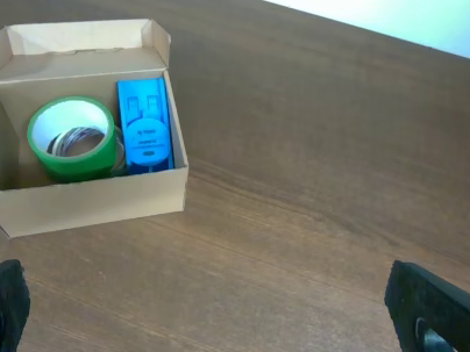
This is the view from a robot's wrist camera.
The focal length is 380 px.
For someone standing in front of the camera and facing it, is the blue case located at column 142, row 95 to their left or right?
Right
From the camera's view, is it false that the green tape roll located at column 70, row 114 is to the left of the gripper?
No
